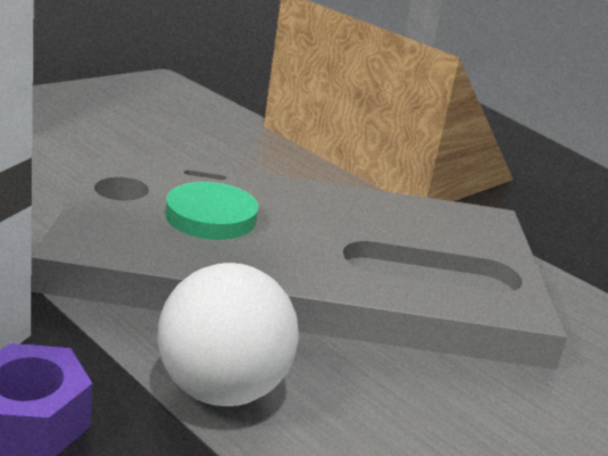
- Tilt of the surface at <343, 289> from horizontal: 0 degrees
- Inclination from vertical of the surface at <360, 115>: 0 degrees
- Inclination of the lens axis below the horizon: 27 degrees
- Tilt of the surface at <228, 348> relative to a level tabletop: 64 degrees
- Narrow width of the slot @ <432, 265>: 2.7 cm
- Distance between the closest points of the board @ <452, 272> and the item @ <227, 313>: 1.8 cm
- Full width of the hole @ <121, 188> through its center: 2.4 cm
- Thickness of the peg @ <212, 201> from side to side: 3.9 cm
